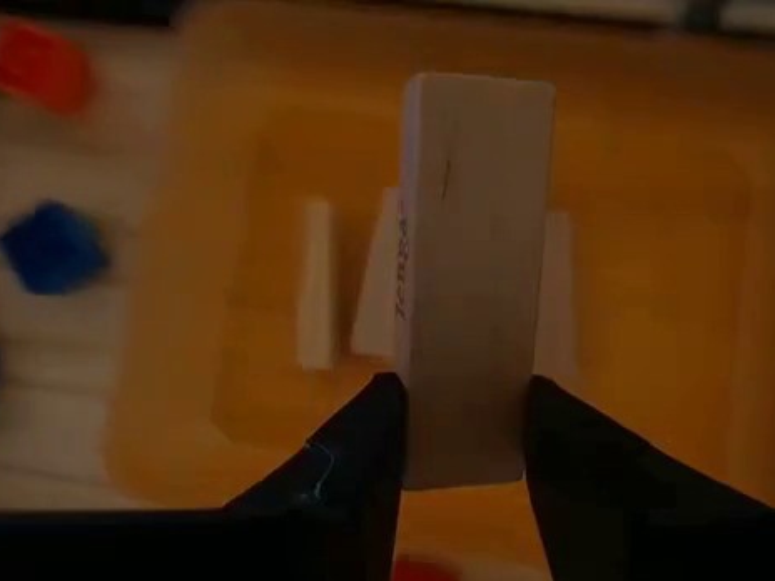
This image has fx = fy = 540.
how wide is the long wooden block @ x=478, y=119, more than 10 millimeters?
yep
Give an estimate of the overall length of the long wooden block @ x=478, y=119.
It measures roughly 72 millimeters.
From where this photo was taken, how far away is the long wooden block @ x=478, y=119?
Roughly 91 millimeters from the viewpoint.
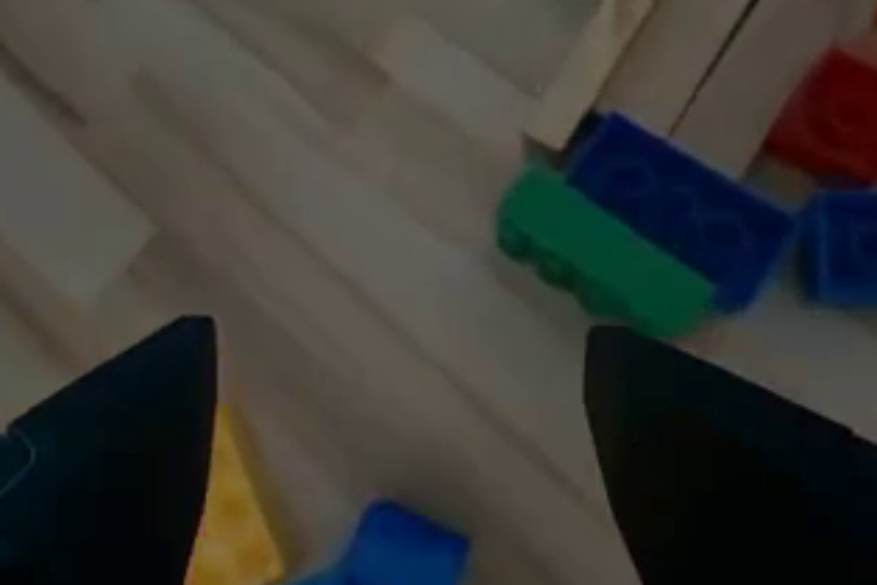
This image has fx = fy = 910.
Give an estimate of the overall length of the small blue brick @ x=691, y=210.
It measures roughly 64 millimeters.
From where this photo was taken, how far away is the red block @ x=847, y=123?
Roughly 269 millimeters from the viewpoint.
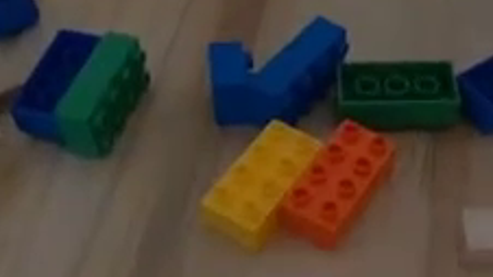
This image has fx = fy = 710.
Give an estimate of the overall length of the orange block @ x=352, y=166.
It measures roughly 65 millimeters.
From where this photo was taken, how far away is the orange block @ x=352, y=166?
Roughly 350 millimeters from the viewpoint.
